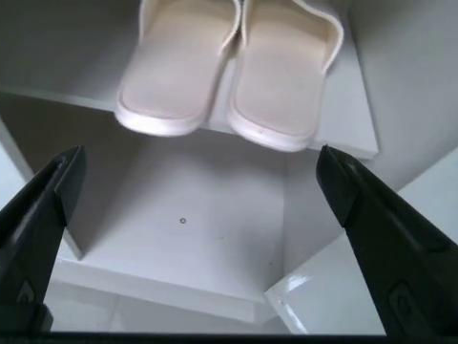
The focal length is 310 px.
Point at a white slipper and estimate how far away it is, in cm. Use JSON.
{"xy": [189, 28], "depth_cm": 30.6}
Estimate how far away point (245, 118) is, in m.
0.243
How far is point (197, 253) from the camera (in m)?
0.420
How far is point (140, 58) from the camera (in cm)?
28.4
